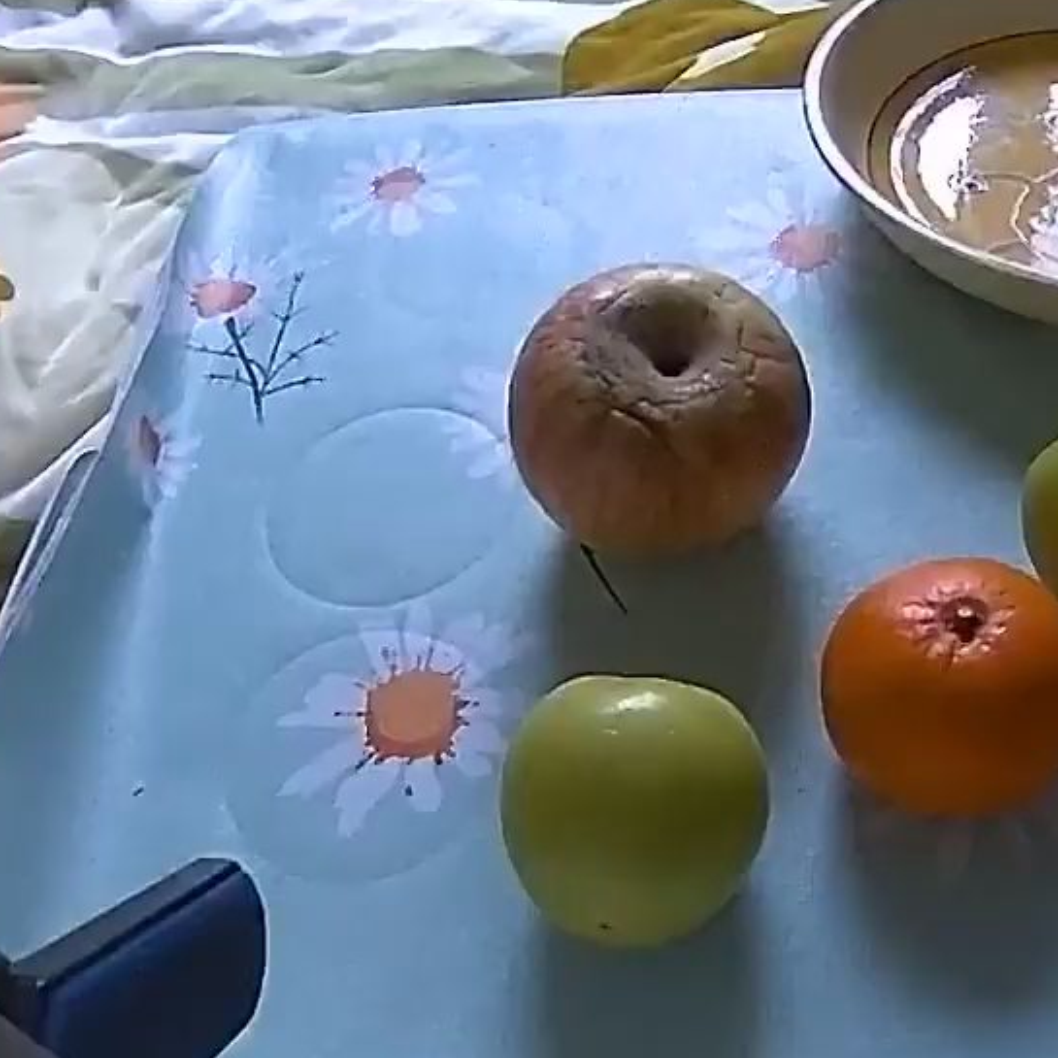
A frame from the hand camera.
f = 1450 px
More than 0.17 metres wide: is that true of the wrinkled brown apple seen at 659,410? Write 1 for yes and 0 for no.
0
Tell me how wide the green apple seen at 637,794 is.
From the image, the width of the green apple seen at 637,794 is estimated at 0.054 metres.
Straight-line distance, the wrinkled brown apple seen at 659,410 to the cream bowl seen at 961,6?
The distance separating the wrinkled brown apple seen at 659,410 and the cream bowl seen at 961,6 is roughly 0.255 metres.
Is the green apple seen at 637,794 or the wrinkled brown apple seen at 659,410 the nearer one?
Comparing the green apple seen at 637,794 with the wrinkled brown apple seen at 659,410, the nearer to the camera is the green apple.
